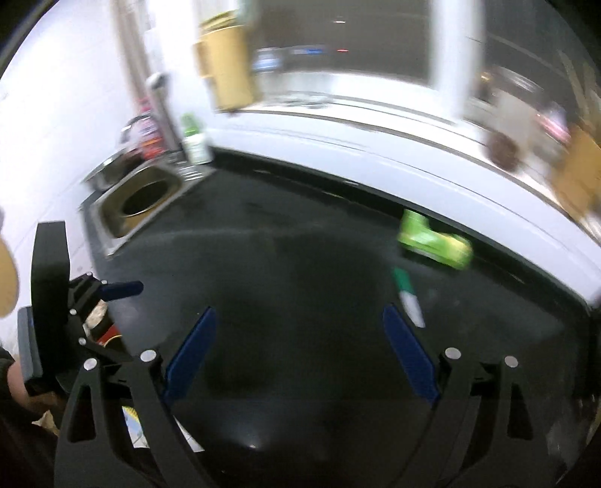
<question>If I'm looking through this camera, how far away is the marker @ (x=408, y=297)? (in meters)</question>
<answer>0.317 m</answer>
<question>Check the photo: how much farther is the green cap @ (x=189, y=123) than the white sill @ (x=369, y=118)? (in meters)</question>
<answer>0.225 m</answer>
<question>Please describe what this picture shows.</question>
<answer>The picture shows a dark kitchen countertop below a window, with a sink in the corner, a green packet and a green-and-white object on the surface, various containers along the windowsill, and black gripper parts with blue pads in the foreground.</answer>
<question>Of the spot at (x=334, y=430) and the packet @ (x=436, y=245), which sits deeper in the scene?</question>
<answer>The packet @ (x=436, y=245)</answer>
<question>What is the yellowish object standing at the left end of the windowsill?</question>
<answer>It appears to be a pitcher or jug with a handle.</answer>
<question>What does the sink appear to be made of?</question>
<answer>The sink appears to be made of metal, most likely stainless steel.</answer>
